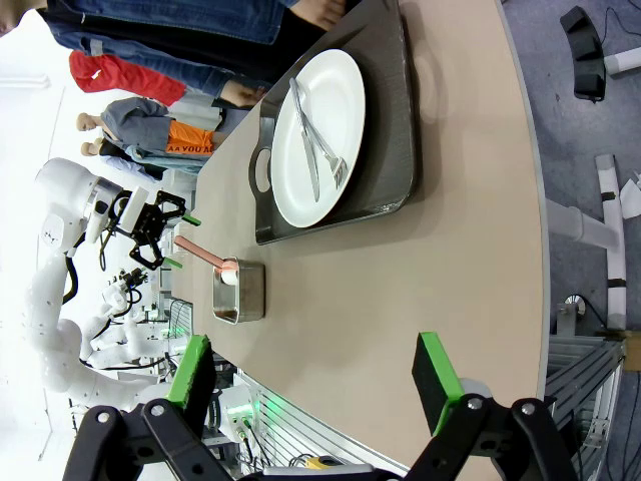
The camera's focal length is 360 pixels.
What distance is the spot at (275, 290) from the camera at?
0.622m

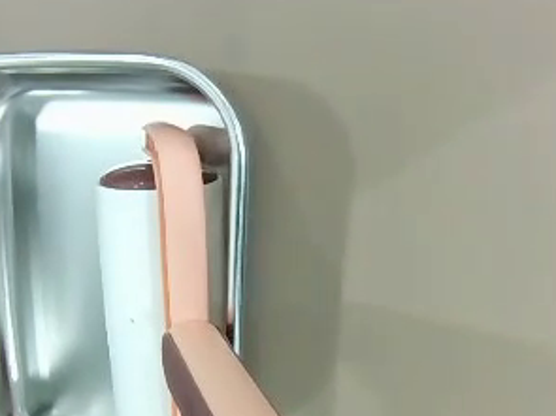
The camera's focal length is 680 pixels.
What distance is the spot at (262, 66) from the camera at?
0.244m

